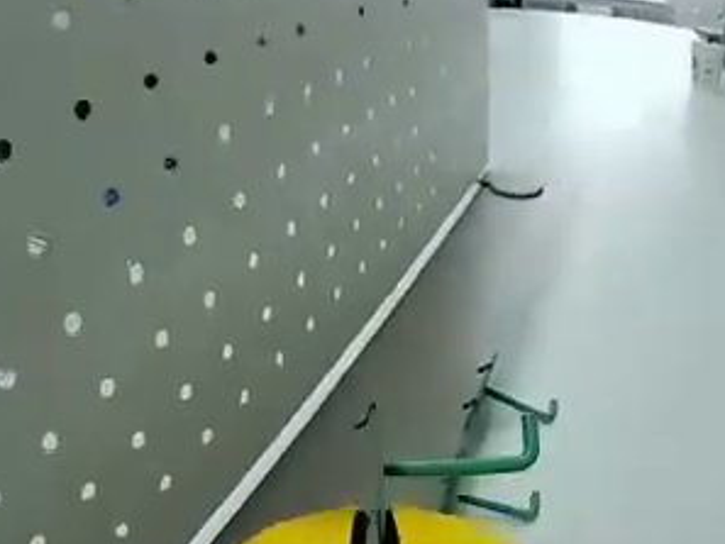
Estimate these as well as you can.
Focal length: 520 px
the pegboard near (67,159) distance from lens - 11.6 cm
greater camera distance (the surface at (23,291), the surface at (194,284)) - the surface at (194,284)
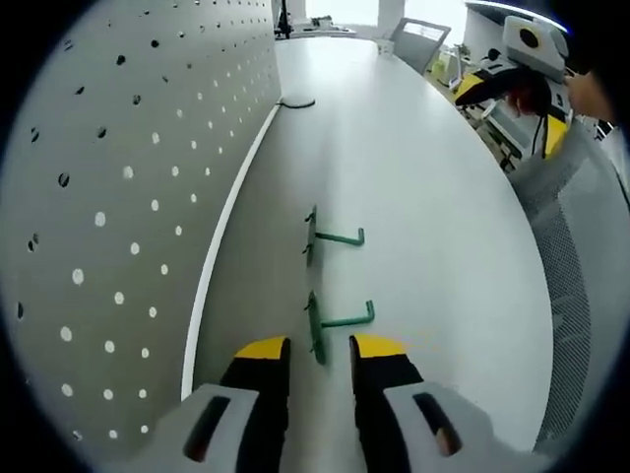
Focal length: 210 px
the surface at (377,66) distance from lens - 44.3 cm
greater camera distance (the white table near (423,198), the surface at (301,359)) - the white table near (423,198)
